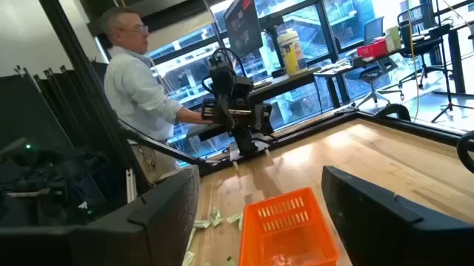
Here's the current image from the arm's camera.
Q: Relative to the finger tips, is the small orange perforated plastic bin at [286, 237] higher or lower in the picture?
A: lower
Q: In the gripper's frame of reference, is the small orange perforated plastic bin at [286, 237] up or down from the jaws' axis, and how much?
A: 22.2 cm down
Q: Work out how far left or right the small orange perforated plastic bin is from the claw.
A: 6.2 cm right
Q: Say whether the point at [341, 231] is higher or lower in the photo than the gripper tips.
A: lower
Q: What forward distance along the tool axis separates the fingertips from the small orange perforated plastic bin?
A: 19.1 cm
